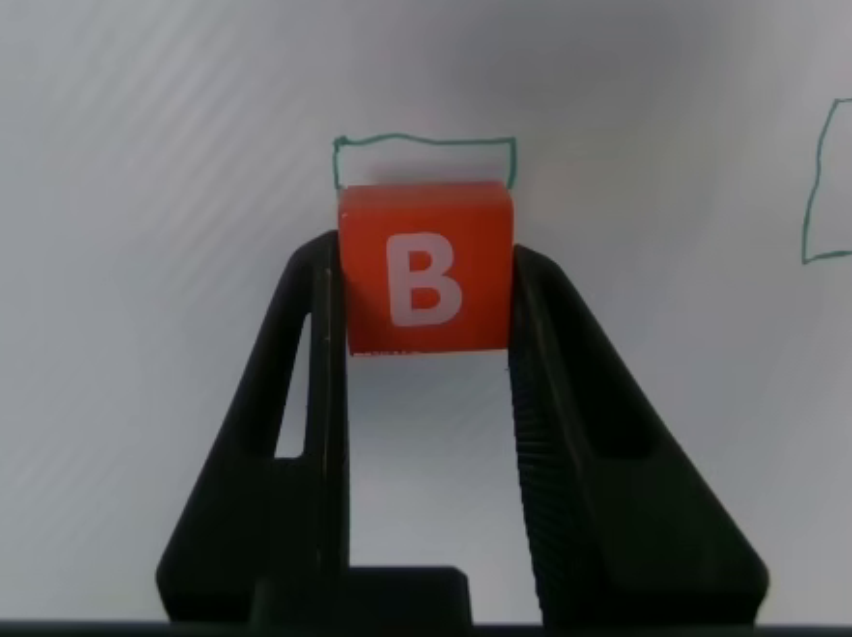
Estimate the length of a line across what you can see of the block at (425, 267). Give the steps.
Physical size ≈ 2.9 cm
Edges: (344, 270), (510, 265)
Size in pixels = √((510 - 344)² + (270 - 265)²) = 166 px
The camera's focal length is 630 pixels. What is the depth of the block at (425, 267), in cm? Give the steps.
Depth = focal length × physical size / size in pixels = 630 × 2.9 / 166 = 11.0 cm
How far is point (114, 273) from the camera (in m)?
0.147
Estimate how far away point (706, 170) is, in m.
0.142
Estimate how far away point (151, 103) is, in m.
0.131
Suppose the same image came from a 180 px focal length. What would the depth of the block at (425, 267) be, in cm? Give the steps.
Depth = focal length × physical size / size in pixels = 180 × 2.9 / 166 = 3.1 cm
